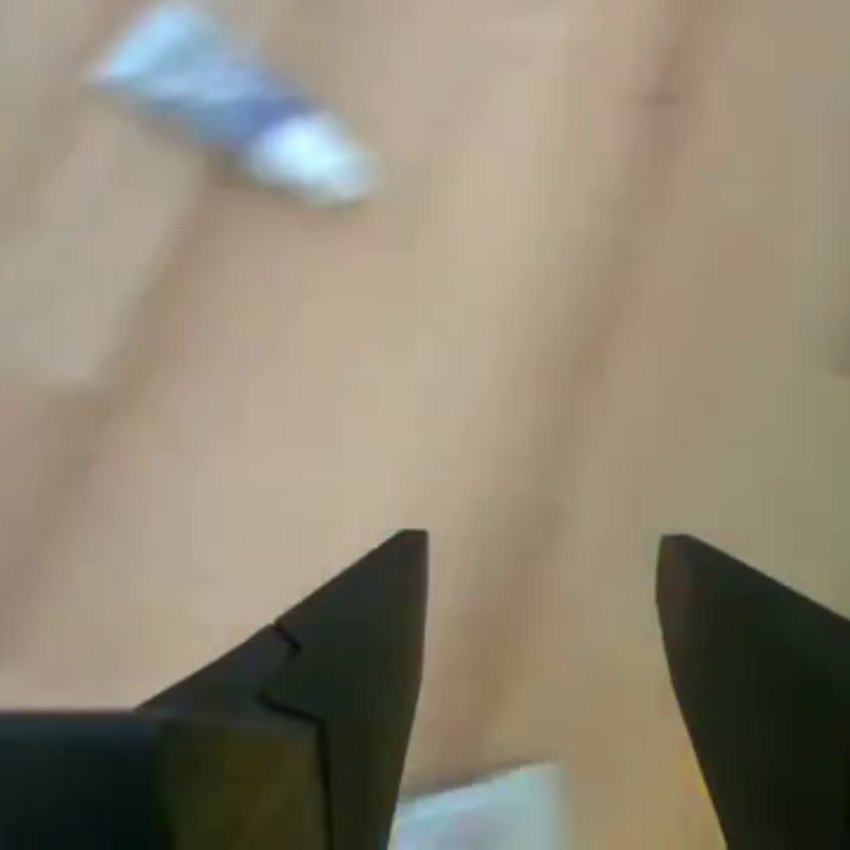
How much space is there between your fingertips and the toothpaste tube at (173, 67)? Roughly is fine.
0.22 m
